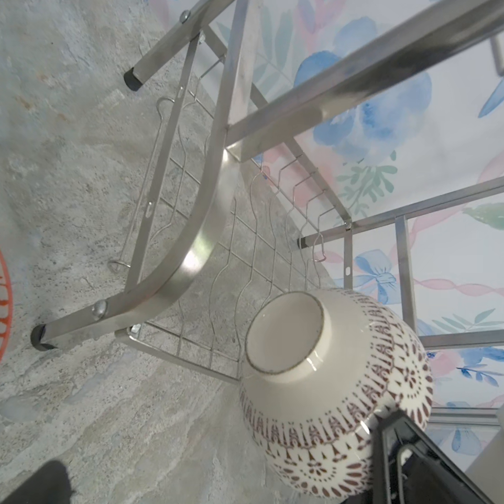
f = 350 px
1. Gripper aimed at the lattice bowl at [336, 390], within 4.3 centimeters?
No
2. How far is the lattice bowl at [336, 390] in front of your fingers, counting only the gripper's forward direction? Round it.
That'd be 6 centimeters.
